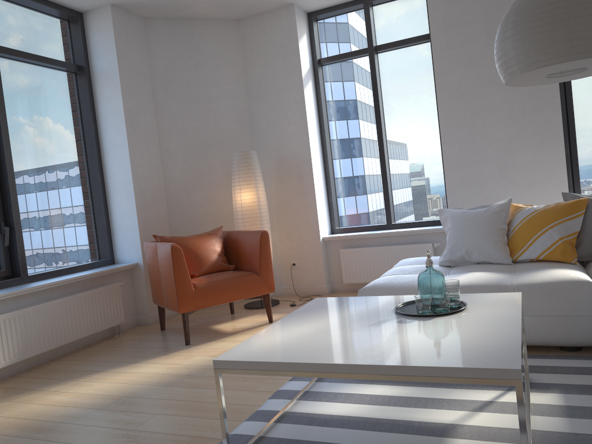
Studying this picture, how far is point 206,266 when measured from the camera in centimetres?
430

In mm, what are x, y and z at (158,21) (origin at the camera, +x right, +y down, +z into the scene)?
(-1390, -2025, 5169)

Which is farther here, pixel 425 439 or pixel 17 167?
pixel 17 167

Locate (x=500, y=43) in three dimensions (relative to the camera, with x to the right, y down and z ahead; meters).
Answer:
(0.94, -0.82, 2.35)

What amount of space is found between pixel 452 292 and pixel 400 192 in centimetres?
314

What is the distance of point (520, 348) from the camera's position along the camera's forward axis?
67.0 inches

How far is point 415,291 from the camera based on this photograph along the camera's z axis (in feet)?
10.2

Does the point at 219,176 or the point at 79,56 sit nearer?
the point at 79,56

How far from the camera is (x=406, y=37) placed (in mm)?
5240

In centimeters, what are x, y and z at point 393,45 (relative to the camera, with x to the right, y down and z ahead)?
(99, -180, 523)

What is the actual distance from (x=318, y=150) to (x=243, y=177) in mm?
950

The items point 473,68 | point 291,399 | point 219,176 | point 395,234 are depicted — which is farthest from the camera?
point 219,176

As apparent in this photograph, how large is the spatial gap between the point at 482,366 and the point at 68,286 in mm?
3580

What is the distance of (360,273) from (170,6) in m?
3.21

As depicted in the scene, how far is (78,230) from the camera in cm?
474

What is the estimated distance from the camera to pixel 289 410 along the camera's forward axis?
248 cm

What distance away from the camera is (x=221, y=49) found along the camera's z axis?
17.7 ft

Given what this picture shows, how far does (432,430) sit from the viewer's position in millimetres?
2111

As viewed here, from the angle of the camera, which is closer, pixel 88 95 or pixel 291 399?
pixel 291 399

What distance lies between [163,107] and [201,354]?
2684mm

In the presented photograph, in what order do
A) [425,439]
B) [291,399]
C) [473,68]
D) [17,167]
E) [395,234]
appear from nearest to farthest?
1. [425,439]
2. [291,399]
3. [17,167]
4. [473,68]
5. [395,234]

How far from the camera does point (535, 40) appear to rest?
2.17 m

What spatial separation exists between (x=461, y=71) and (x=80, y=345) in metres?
4.06
